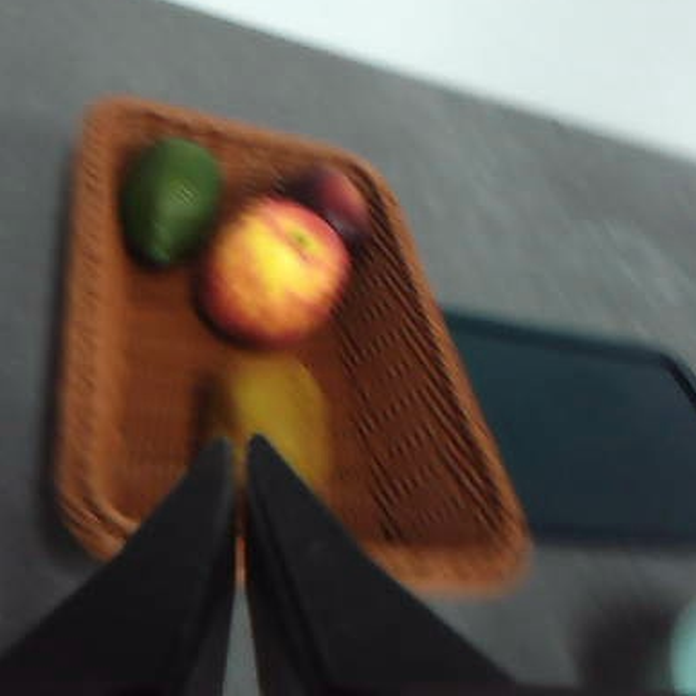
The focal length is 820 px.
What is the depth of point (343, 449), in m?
0.41
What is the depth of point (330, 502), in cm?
38.5
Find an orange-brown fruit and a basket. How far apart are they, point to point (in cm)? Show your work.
Orange-brown fruit: at (276, 404), depth: about 34.6 cm
Basket: at (121, 428), depth: about 36.8 cm
Difference in the image plane: about 7.0 cm
Depth difference = 36.8 - 34.6 = 2.2 cm
Distance = sqrt(difference in the image plane^2 + depth difference^2) = sqrt(7.0^2 + 2.2^2) = 7.3 cm
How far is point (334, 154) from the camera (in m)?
0.51
